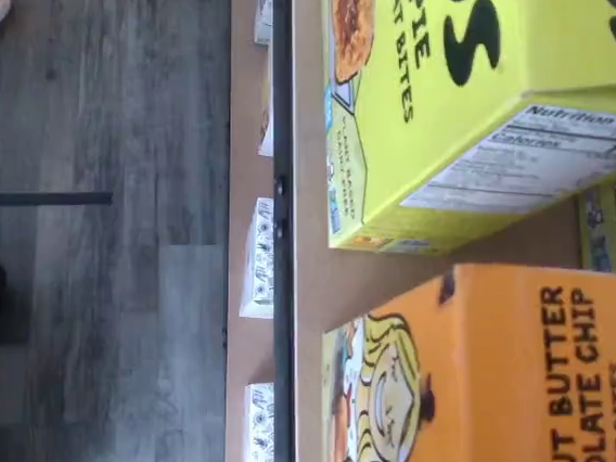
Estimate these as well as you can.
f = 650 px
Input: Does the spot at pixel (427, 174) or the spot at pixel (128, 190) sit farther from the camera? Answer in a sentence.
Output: The spot at pixel (128, 190) is further.
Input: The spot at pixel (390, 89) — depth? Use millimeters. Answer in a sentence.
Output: It's 197 mm away.
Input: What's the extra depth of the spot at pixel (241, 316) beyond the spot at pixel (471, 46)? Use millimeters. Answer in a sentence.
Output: It's 754 mm farther away.
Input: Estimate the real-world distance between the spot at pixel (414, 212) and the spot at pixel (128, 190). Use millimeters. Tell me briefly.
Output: Just about 843 mm.
